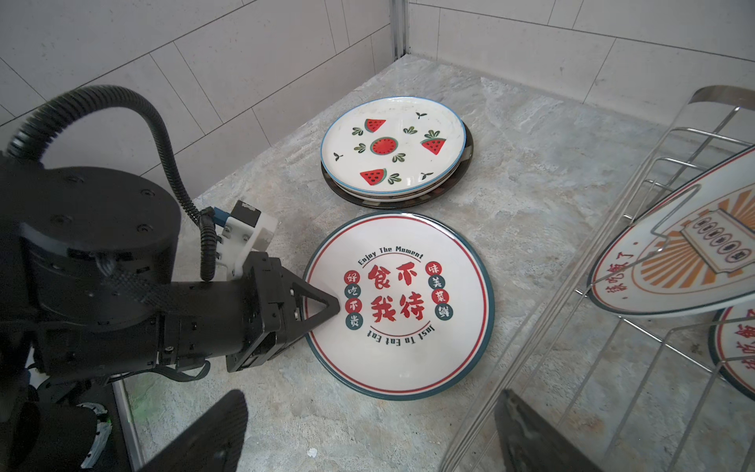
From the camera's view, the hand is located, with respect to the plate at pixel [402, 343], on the left.
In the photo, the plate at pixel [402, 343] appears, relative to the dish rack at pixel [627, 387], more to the left.
